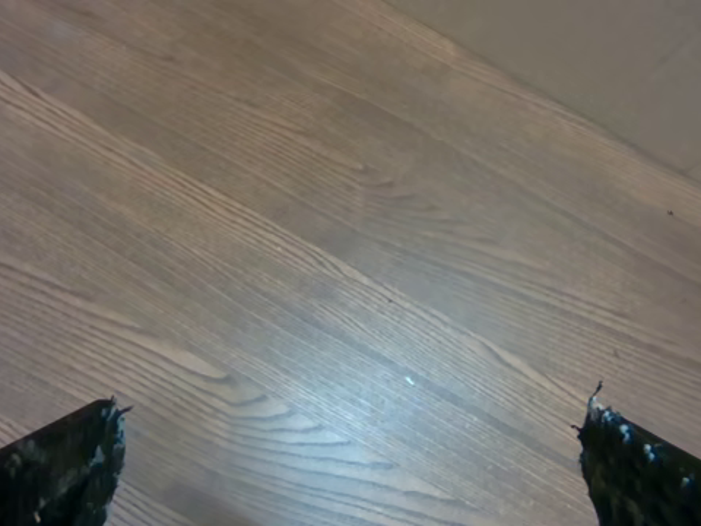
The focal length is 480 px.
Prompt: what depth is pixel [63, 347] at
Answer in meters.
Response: 0.44 m

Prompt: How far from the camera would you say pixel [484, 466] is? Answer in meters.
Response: 0.48 m

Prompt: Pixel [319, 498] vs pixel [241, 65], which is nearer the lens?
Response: pixel [319, 498]

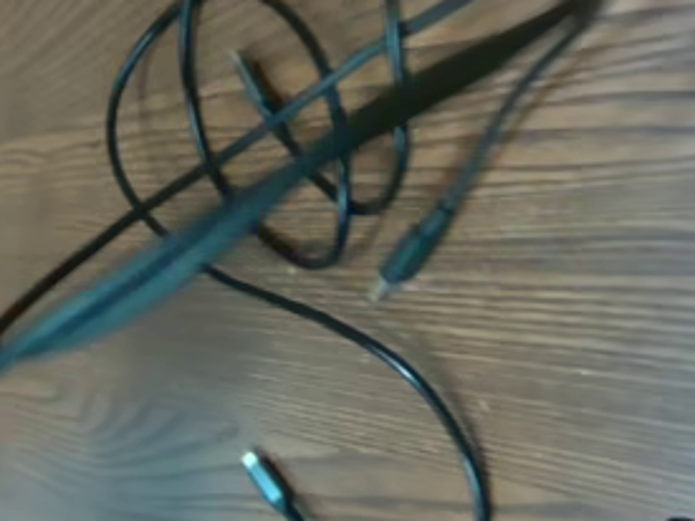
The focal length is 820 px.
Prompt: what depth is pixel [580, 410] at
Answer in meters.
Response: 0.28 m

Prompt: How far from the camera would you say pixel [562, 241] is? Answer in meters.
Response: 0.27 m

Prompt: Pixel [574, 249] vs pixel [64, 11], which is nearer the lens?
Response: pixel [574, 249]

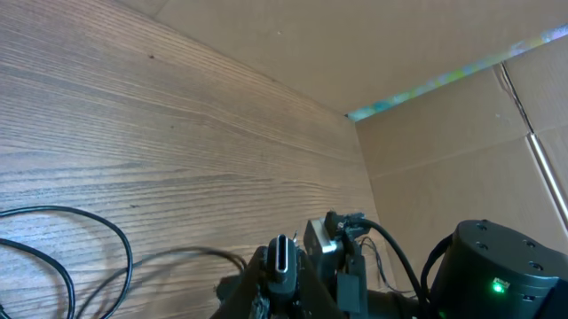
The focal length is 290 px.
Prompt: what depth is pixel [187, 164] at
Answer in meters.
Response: 0.44 m

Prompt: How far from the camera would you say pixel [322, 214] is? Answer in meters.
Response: 0.68 m

